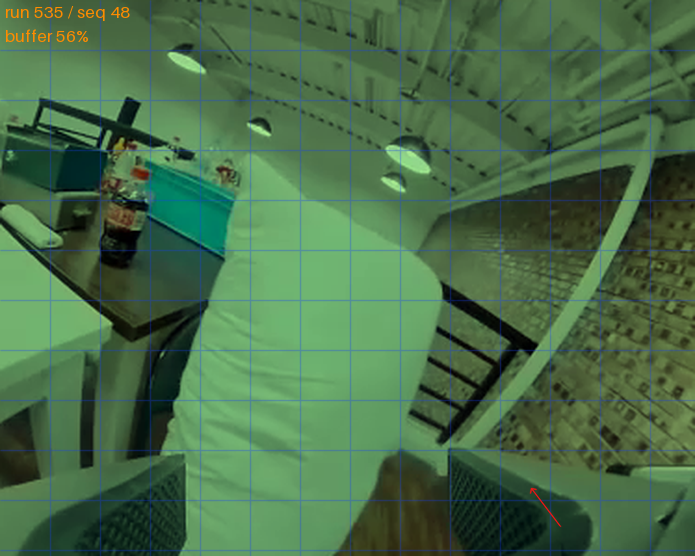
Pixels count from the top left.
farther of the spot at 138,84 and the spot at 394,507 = spot at 138,84
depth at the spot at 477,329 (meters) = 2.53
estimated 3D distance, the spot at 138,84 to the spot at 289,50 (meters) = 2.44
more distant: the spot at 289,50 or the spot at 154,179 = spot at 289,50
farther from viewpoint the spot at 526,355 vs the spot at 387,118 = spot at 387,118
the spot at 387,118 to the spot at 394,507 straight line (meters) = 5.21
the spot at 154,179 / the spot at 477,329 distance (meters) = 2.67
